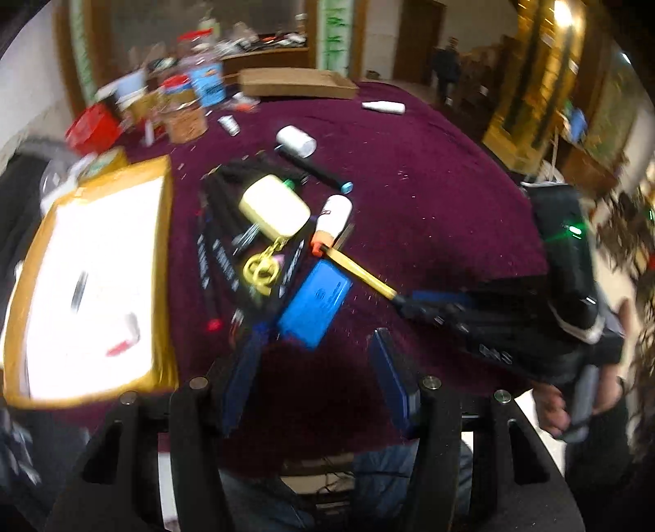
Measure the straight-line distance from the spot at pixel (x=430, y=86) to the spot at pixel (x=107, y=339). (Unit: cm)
Approximately 531cm.
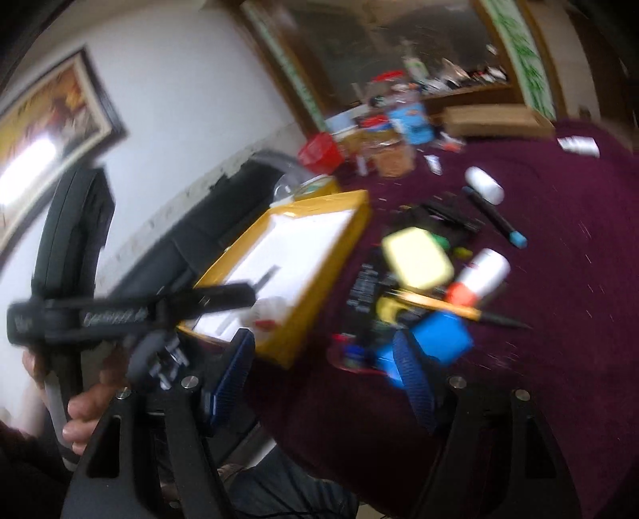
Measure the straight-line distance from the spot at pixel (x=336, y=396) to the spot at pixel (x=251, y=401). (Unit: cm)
Approximately 9cm.
